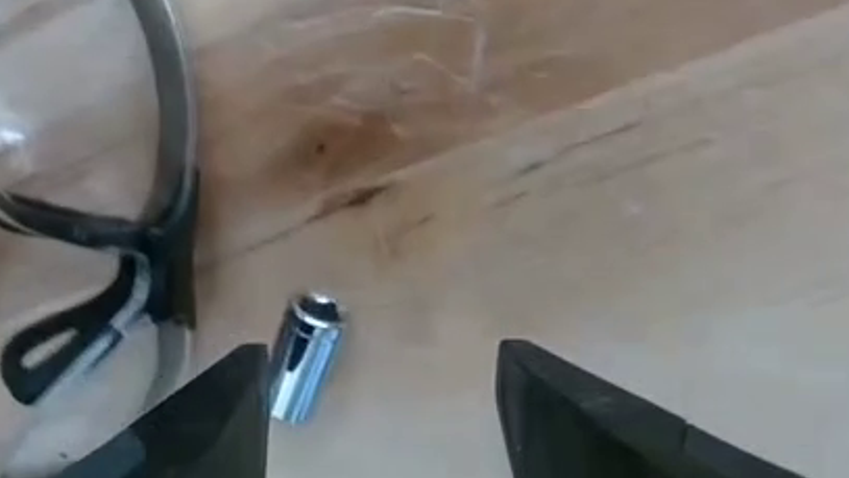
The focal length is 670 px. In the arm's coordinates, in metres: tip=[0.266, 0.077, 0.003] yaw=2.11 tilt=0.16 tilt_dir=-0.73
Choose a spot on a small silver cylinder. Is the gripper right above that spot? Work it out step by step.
Small silver cylinder: at (303, 357)
Where the gripper would land: (395, 320)
Offset right in the image ≈ -0.016 m
Offset up in the image ≈ -0.008 m
Image right, in the arm's axes = (cos(yaw), sin(yaw)) = (cos(2.11), sin(2.11)) = (-0.513, 0.858)
Image up, in the arm's axes = (-sin(yaw), cos(yaw)) = (-0.858, -0.513)
Move = offset right × image right + offset up × image up = -0.016 × (-0.513, 0.858) + (-0.008) × (-0.858, -0.513) = (0.015, -0.010) m
Target = tip + move = (0.266, 0.077) + (0.015, -0.010) = (0.281, 0.067) m
Distance to move = √(0.015² + (-0.010)²) = 0.018 m
Lined up (within 0.02 m)? 0.018 < 0.02, so yes
